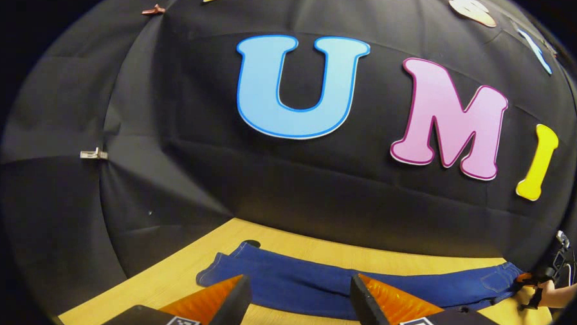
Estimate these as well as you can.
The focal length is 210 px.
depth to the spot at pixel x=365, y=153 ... 47 centimeters.
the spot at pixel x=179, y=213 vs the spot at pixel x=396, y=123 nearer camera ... The spot at pixel x=396, y=123.
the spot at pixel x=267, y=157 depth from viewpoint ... 54 centimeters.
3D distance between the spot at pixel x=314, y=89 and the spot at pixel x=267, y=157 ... 23 centimeters.
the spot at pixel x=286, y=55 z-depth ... 46 centimeters.
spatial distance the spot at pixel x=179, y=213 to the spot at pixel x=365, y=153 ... 65 centimeters.
